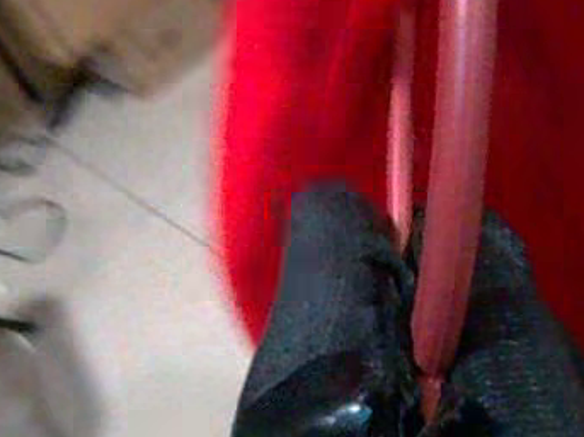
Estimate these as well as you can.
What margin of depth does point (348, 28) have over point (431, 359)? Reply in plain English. Roughly 4.8 centimetres farther from the camera.
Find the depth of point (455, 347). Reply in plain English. The depth is 6.4 centimetres.
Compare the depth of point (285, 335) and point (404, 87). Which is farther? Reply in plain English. Point (404, 87), by depth.
